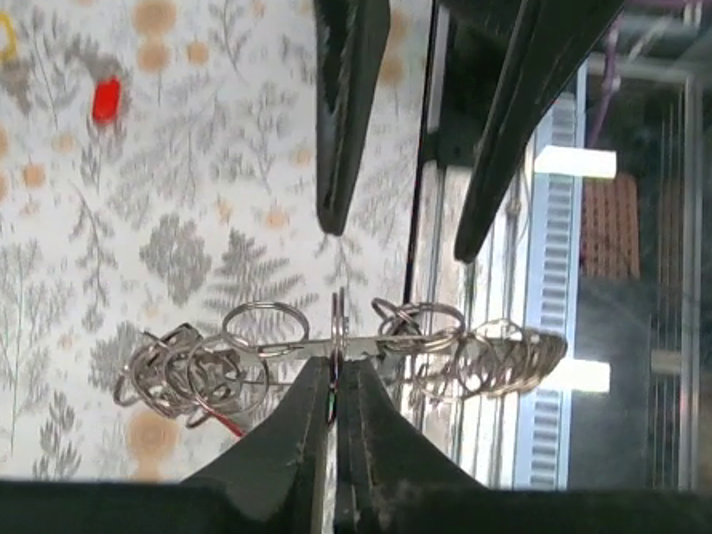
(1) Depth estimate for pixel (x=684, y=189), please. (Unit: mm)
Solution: 511 millimetres.
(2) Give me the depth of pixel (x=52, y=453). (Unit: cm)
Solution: Roughly 46.5 centimetres from the viewpoint.
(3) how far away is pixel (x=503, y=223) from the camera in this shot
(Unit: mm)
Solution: Maybe 505 millimetres.
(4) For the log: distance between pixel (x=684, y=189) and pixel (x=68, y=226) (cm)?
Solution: About 50.5 centimetres, straight-line.
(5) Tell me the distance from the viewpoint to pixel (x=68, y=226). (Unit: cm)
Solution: That's 50.7 centimetres.
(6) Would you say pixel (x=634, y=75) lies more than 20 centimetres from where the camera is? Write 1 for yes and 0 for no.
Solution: 1
